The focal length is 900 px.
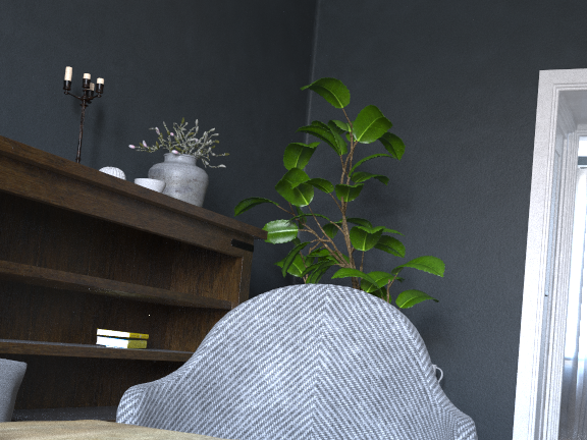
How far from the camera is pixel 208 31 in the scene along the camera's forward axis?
4408 millimetres

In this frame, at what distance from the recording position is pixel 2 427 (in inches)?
40.8

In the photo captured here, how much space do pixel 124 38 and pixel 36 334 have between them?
4.26 ft

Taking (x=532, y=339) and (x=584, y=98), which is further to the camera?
(x=584, y=98)

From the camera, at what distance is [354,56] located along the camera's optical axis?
5424 mm

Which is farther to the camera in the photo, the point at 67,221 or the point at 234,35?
the point at 234,35

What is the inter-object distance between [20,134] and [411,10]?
2.81 metres

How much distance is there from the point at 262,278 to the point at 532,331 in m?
1.48

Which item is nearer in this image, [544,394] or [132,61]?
[132,61]

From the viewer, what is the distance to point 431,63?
5215 millimetres

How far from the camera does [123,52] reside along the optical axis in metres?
3.79

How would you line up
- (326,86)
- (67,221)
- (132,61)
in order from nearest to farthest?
(67,221) → (132,61) → (326,86)

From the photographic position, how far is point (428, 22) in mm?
5267

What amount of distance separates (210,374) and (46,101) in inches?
73.7

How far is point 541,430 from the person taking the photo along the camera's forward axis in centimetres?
535

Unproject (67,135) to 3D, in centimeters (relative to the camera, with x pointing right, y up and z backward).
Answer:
(-85, 31, -347)

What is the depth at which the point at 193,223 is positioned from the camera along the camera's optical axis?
3.48 meters

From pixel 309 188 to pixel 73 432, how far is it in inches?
121

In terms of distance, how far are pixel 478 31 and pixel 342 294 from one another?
3.57 m

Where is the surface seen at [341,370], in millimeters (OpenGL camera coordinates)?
(100, -311, -1851)

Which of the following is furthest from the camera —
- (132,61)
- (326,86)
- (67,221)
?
(326,86)

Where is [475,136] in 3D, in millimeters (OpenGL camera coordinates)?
(1009, 458, -5036)

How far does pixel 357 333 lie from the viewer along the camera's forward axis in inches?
73.4
